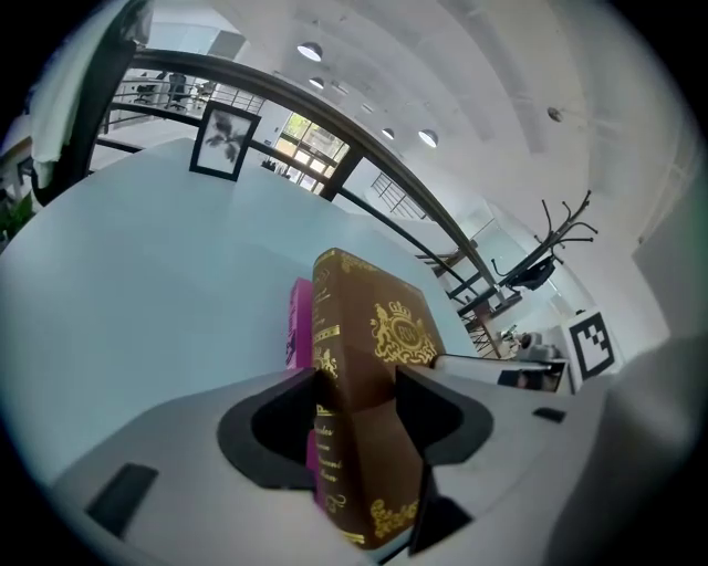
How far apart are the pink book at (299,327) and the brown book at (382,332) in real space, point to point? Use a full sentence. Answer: Taking depth into account, the pink book at (299,327) and the brown book at (382,332) are 0.090 m apart.
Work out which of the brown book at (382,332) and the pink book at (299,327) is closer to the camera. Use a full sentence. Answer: Of the brown book at (382,332) and the pink book at (299,327), the one in front from the camera's view is the brown book.
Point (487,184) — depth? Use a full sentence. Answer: The distance between the lens and point (487,184) is 2.816 m.
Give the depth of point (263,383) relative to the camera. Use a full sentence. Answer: Along the camera's viewing axis, point (263,383) is 0.077 m out.
